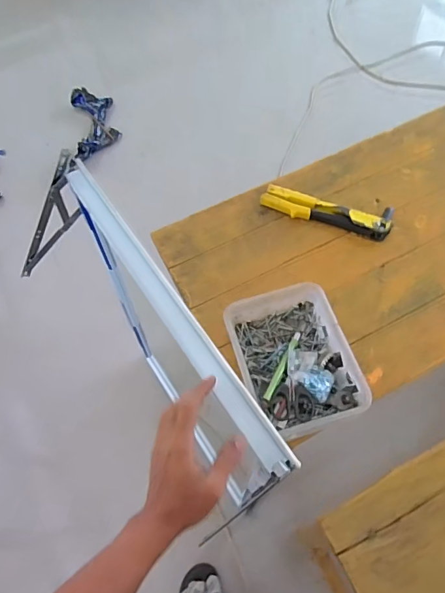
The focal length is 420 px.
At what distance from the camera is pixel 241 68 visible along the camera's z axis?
226.3 cm

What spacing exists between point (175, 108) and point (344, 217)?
1.612m

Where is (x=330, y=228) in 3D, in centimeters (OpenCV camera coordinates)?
(20.8, -13.1, 82.2)

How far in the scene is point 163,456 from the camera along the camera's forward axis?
1.503ft

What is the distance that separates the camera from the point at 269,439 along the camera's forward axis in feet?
1.663

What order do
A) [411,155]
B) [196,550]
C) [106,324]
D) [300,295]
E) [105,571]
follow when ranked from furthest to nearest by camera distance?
1. [106,324]
2. [196,550]
3. [411,155]
4. [300,295]
5. [105,571]

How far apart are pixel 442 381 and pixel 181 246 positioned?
44.68 inches

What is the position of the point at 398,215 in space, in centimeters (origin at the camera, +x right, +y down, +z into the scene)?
(34.3, -15.9, 83.5)

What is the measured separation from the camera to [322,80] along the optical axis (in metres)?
2.140

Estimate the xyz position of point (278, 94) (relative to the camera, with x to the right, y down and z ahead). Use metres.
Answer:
(0.278, -1.014, 2.123)

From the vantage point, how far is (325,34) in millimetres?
2315

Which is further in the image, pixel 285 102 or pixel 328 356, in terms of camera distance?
pixel 285 102

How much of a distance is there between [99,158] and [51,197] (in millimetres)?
1290

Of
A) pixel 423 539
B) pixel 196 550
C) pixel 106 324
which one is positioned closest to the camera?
pixel 423 539

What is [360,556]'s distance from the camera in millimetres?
556

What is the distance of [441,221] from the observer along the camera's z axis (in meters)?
0.829

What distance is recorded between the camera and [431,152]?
0.908 metres

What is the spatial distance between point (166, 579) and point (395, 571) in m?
0.791

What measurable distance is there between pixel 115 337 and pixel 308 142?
143.3 centimetres

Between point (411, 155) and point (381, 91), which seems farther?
point (381, 91)

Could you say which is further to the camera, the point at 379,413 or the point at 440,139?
the point at 379,413

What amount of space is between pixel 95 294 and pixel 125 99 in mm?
1031

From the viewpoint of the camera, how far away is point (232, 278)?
798mm
